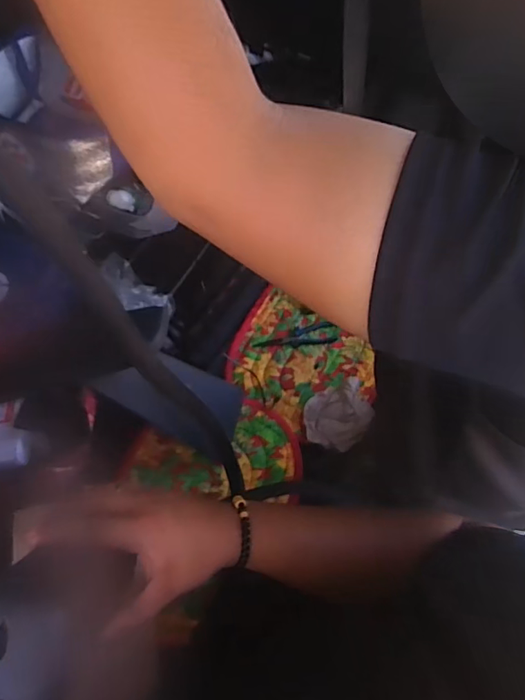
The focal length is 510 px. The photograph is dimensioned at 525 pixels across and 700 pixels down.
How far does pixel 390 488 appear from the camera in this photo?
79.3 cm

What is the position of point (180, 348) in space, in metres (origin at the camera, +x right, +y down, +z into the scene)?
(-0.169, -0.002, 1.040)

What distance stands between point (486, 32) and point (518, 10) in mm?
55

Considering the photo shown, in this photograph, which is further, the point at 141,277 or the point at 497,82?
the point at 141,277

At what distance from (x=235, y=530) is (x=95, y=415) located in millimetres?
523

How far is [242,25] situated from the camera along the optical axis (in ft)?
3.740

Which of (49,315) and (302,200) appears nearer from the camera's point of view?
(302,200)

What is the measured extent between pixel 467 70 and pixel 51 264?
29.72 inches

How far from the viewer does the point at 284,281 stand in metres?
0.302

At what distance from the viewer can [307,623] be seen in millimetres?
642

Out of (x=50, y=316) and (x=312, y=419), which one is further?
(x=312, y=419)

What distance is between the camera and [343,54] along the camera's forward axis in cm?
98.9

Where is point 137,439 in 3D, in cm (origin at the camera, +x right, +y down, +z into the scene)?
(-25.9, 18.5, 104.3)

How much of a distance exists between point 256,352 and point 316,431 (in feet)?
0.769

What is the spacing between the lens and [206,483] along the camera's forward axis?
1012 mm

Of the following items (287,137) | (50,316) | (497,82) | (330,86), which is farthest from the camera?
(330,86)

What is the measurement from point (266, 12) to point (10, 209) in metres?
0.686

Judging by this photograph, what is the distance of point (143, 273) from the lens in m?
1.035

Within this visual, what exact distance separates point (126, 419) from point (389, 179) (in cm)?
82.5

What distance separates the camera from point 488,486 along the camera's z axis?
57.9 cm

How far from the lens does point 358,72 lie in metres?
1.006

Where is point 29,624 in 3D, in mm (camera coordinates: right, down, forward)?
(-133, 157, 284)

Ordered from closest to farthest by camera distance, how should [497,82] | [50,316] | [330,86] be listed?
[497,82] < [50,316] < [330,86]
